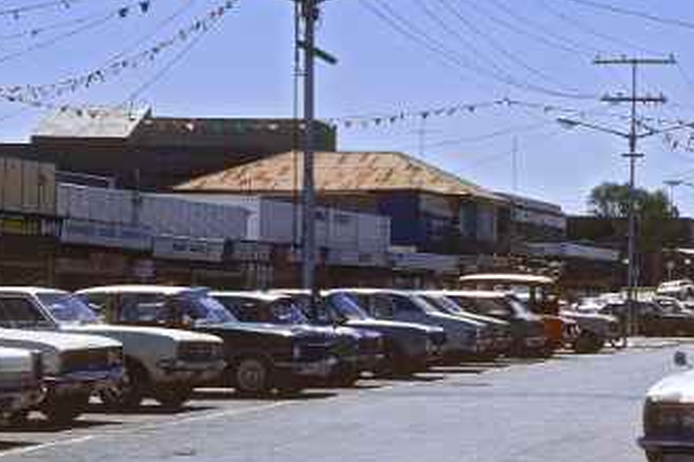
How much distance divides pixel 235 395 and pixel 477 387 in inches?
186

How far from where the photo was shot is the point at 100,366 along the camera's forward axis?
21.9 metres

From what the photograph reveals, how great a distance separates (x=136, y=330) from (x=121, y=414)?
120 centimetres

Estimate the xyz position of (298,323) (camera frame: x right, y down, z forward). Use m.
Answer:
(-0.77, 1.49, 28.64)

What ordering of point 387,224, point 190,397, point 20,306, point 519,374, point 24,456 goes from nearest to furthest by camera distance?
point 24,456, point 20,306, point 190,397, point 519,374, point 387,224

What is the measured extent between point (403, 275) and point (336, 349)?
4102cm

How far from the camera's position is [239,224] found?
5443 centimetres

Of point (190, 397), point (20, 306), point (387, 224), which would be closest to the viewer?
point (20, 306)

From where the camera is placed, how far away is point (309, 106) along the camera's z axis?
131 ft

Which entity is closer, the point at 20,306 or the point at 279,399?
the point at 20,306

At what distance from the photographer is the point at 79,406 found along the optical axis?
21.9 metres

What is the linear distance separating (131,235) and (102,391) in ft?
66.4

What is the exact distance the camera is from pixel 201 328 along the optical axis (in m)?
27.1

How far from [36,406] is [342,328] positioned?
11.2 metres

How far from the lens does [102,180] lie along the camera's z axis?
189ft

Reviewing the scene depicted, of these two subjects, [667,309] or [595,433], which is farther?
[667,309]

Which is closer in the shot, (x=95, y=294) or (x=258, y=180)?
(x=95, y=294)

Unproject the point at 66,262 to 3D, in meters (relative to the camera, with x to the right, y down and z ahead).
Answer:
(-6.55, 0.74, 42.03)

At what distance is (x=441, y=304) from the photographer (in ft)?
134

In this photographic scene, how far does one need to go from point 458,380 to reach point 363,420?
36.3 ft

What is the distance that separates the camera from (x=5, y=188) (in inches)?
1584

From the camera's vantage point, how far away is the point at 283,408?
2492 centimetres

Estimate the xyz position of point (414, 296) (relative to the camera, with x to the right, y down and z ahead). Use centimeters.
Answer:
(147, 143, 3899)
